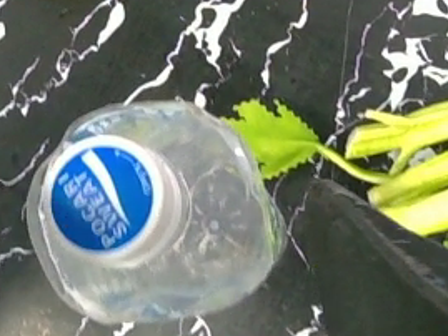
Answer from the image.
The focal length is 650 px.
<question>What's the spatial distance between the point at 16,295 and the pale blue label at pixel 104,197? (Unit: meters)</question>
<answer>Measured point to point, the point at 16,295 and the pale blue label at pixel 104,197 are 0.230m apart.</answer>
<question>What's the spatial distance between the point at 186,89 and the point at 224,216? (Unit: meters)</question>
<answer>Measured point to point, the point at 186,89 and the point at 224,216 are 0.188m apart.</answer>
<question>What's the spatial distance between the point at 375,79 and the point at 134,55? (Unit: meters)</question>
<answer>Measured point to point, the point at 375,79 and the point at 134,55 are 0.131m apart.</answer>
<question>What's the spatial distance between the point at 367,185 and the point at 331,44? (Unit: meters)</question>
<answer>Measured point to point, the point at 367,185 and the point at 331,44 are 0.077m apart.</answer>
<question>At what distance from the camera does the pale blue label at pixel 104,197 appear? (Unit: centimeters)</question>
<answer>In camera coordinates, the pale blue label at pixel 104,197 has a depth of 14.8cm.</answer>
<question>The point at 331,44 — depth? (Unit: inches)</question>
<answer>The distance between the lens and the point at 331,44 is 13.8in.</answer>
